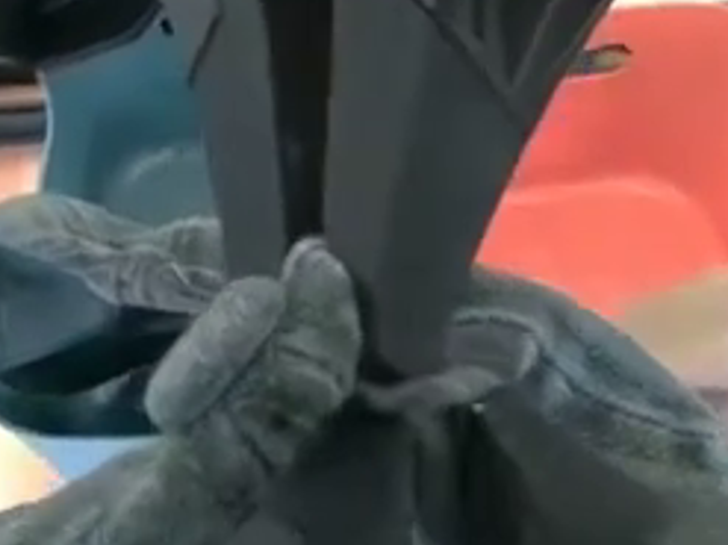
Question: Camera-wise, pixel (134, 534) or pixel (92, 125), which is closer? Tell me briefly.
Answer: Of pixel (134, 534) and pixel (92, 125), nearest the camera position is pixel (134, 534).

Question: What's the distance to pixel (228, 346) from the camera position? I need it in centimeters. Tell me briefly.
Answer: The z-distance from the camera to pixel (228, 346) is 10.4 cm.

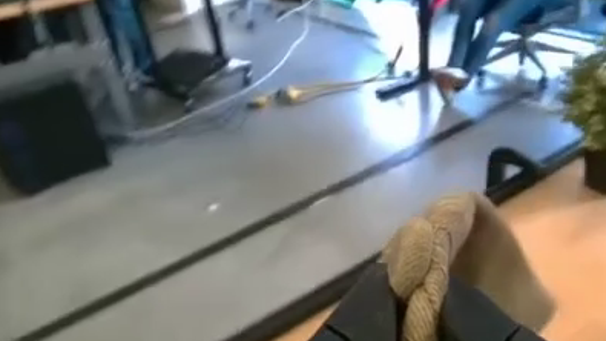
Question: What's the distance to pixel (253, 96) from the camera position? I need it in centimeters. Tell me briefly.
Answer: The z-distance from the camera to pixel (253, 96) is 332.9 cm.

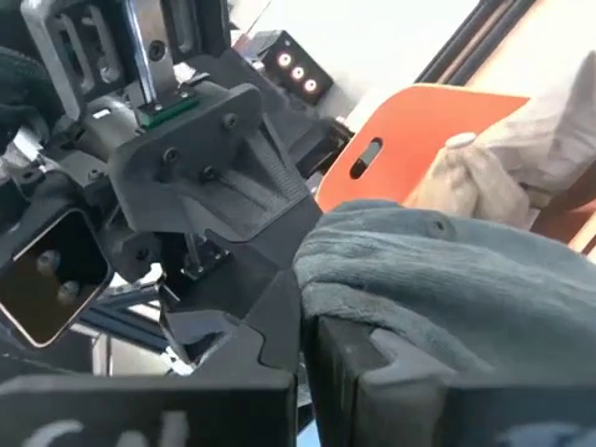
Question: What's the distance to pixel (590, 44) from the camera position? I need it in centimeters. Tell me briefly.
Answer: The z-distance from the camera to pixel (590, 44) is 48.3 cm.

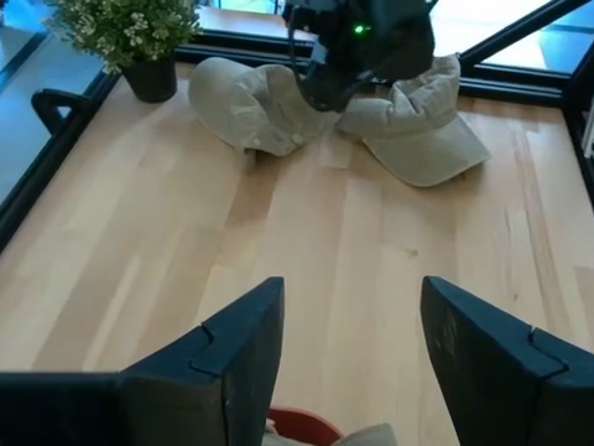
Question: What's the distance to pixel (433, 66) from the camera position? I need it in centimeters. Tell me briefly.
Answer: The z-distance from the camera to pixel (433, 66) is 59.3 cm.

